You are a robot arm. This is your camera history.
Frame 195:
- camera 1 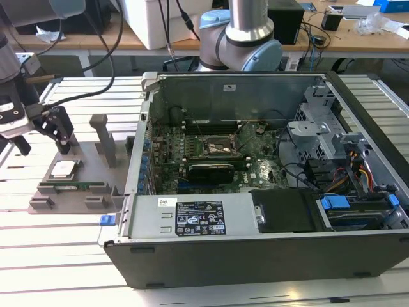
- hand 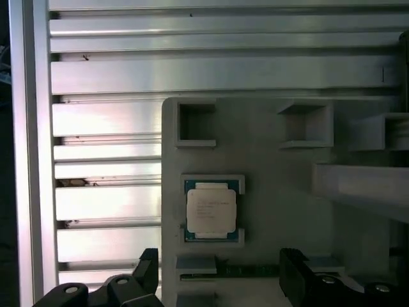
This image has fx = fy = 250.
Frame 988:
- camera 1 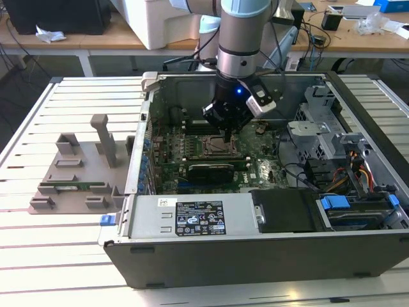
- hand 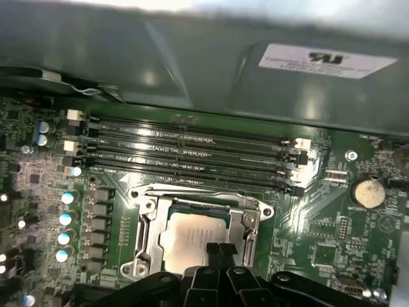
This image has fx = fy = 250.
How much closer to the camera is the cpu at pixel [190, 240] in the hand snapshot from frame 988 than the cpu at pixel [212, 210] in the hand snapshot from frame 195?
4.5 cm.
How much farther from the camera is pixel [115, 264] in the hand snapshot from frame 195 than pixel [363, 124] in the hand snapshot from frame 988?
9.1 cm.
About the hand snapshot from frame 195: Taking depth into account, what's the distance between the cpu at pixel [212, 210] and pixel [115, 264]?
11.0 cm.
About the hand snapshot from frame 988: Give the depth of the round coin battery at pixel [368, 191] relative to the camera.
17.2 cm.
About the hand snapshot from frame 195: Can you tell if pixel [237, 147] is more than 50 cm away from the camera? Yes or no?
No.
